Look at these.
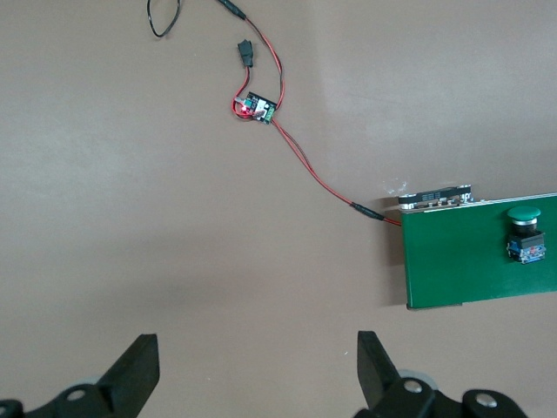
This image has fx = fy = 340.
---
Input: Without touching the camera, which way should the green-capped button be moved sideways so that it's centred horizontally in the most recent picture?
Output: Left
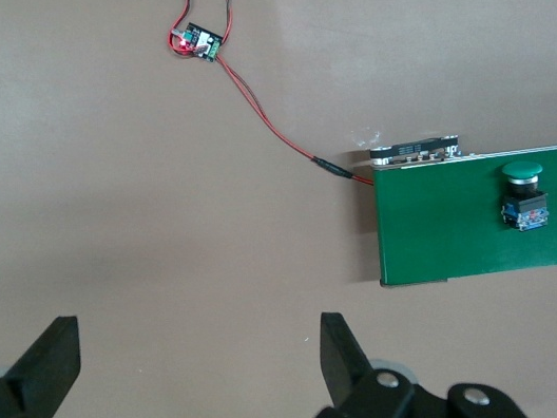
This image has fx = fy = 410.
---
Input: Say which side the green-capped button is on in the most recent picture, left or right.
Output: Right
